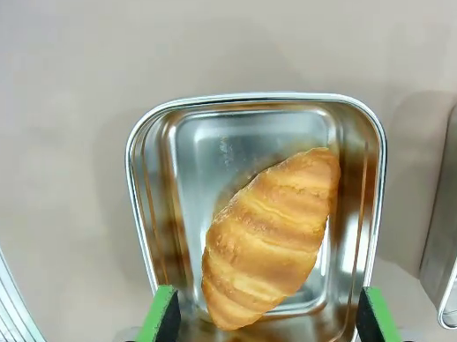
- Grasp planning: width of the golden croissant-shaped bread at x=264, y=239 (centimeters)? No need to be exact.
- 7 cm or so.
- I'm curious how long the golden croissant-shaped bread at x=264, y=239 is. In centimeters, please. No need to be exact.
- It comes to about 12 cm.
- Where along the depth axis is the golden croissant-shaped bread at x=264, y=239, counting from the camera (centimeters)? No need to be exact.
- About 18 cm from the camera.
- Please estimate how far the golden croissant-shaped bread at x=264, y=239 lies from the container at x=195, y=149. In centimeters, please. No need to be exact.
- 7 cm
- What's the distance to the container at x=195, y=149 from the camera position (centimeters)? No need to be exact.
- It's roughly 19 cm from the lens.
